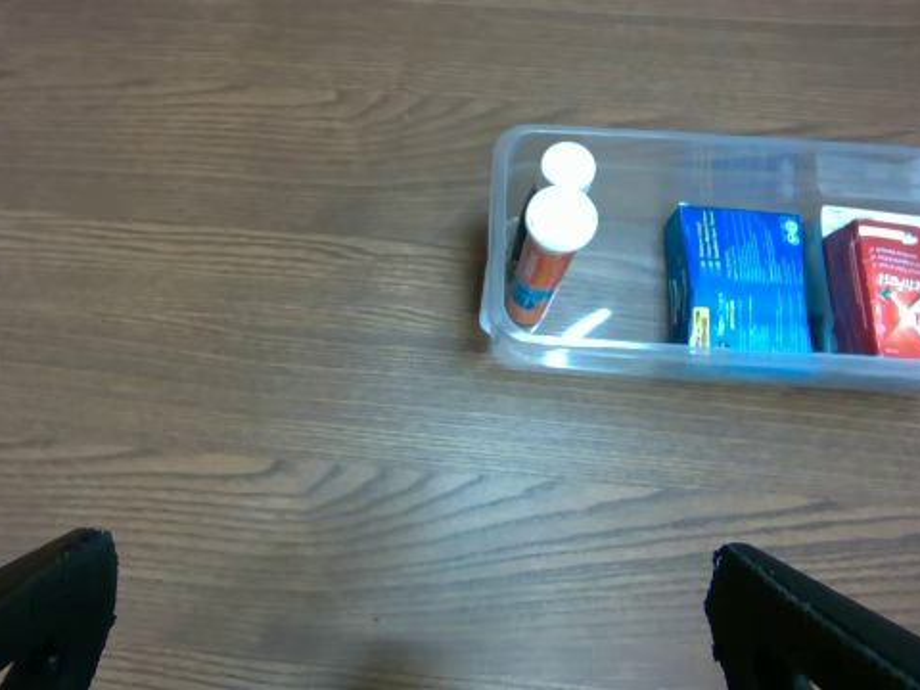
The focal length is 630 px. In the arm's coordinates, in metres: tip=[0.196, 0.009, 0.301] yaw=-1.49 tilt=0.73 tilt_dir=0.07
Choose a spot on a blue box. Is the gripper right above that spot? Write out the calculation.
Blue box: pixel (735, 250)
Where the gripper would land: (400, 532)
Error right in the picture ≈ 0.216 m
Error up in the picture ≈ 0.181 m
Picture right, in the arm's axes = (cos(yaw), sin(yaw)) = (cos(-1.49), sin(-1.49)) = (0.081, -0.997)
Picture up, in the arm's axes = (-sin(yaw), cos(yaw)) = (0.997, 0.081)
Move = error right * picture right + error up * picture up = 0.216 * (0.081, -0.997) + 0.181 * (0.997, 0.081) = (0.198, -0.201) m
New position = tip + move = (0.196, 0.009) + (0.198, -0.201) = (0.394, -0.192) m
Distance to move = sqrt(0.198^2 + (-0.201)^2) = 0.282 m
Lined up (within 0.02 m)? 0.282 >= 0.02, so no
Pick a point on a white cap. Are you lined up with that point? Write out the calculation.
White cap: pixel (564, 219)
Where the gripper would land: (400, 532)
Error right in the picture ≈ 0.075 m
Error up in the picture ≈ 0.147 m
Picture right, in the arm's axes = (cos(yaw), sin(yaw)) = (cos(-1.49), sin(-1.49)) = (0.081, -0.997)
Picture up, in the arm's axes = (-sin(yaw), cos(yaw)) = (0.997, 0.081)
Move = error right * picture right + error up * picture up = 0.075 * (0.081, -0.997) + 0.147 * (0.997, 0.081) = (0.153, -0.063) m
New position = tip + move = (0.196, 0.009) + (0.153, -0.063) = (0.349, -0.054) m
Distance to move = sqrt(0.153^2 + (-0.063)^2) = 0.165 m
Lined up (within 0.02 m)? 0.165 >= 0.02, so no
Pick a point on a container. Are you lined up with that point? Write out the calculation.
Container: pixel (784, 175)
Where the gripper would land: (400, 532)
Error right in the picture ≈ 0.232 m
Error up in the picture ≈ 0.215 m
Picture right, in the arm's axes = (cos(yaw), sin(yaw)) = (cos(-1.49), sin(-1.49)) = (0.081, -0.997)
Picture up, in the arm's axes = (-sin(yaw), cos(yaw)) = (0.997, 0.081)
Move = error right * picture right + error up * picture up = 0.232 * (0.081, -0.997) + 0.215 * (0.997, 0.081) = (0.233, -0.214) m
New position = tip + move = (0.196, 0.009) + (0.233, -0.214) = (0.429, -0.205) m
Distance to move = sqrt(0.233^2 + (-0.214)^2) = 0.316 m
Lined up (within 0.02 m)? 0.316 >= 0.02, so no
